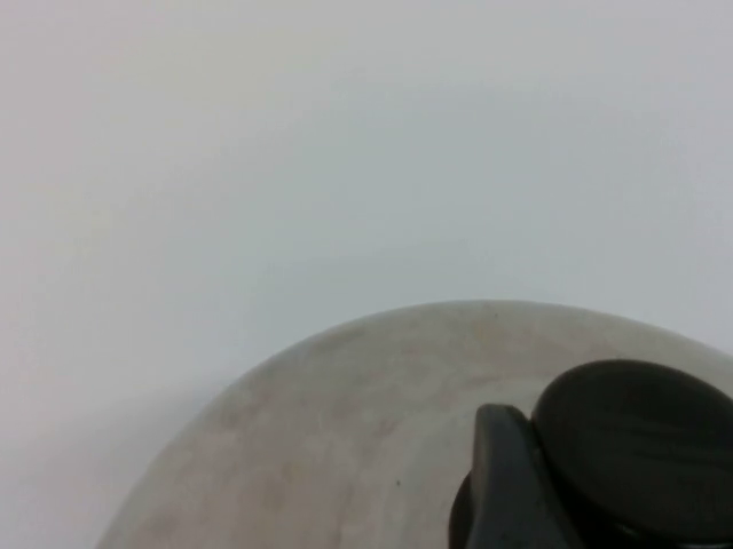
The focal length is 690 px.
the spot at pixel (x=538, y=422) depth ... 0.097 meters
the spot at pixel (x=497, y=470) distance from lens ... 0.088 meters
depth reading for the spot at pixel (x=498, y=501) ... 0.081 meters
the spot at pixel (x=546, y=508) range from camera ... 0.079 meters
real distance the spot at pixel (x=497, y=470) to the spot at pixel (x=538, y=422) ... 0.012 meters
